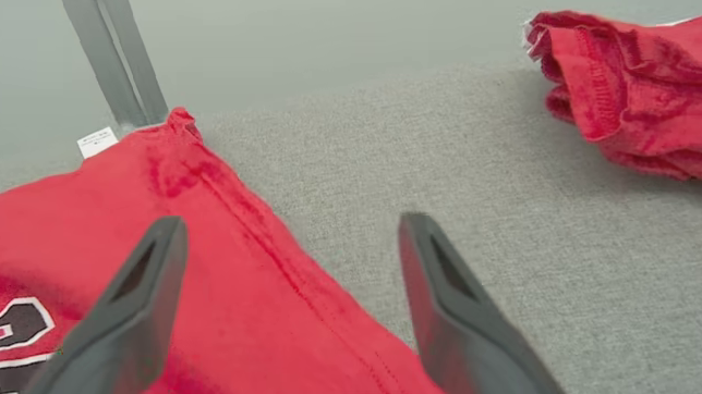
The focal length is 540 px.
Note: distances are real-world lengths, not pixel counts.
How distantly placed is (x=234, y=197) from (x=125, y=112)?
0.509 meters

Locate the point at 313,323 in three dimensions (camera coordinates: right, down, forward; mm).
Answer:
(-16, 51, 218)

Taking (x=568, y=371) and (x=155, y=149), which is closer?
(x=568, y=371)

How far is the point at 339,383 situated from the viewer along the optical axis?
19.7cm

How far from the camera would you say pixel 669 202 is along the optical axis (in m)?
0.264

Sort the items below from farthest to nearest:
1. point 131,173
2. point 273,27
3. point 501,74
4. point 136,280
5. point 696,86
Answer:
point 273,27 → point 501,74 → point 131,173 → point 696,86 → point 136,280

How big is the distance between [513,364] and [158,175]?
0.255 meters

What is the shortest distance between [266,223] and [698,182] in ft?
0.669

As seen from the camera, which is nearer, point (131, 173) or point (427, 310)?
point (427, 310)

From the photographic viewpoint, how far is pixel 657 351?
8.04 inches

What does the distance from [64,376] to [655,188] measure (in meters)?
0.274

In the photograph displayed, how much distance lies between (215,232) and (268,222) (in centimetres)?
2.7

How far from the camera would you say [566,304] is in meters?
0.223

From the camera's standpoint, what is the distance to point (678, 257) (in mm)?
238

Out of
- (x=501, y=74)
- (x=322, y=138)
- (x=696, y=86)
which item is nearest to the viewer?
(x=696, y=86)

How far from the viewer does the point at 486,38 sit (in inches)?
28.49

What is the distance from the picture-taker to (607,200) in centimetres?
26.9

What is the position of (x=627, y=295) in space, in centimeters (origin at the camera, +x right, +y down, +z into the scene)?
(10.5, 3.8, 22.4)

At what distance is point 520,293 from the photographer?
0.229 metres

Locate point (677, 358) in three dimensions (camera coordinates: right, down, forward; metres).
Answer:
(0.111, 0.056, 0.201)

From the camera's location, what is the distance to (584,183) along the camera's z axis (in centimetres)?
28.2

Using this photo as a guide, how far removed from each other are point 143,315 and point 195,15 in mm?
642

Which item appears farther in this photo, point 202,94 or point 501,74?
point 202,94
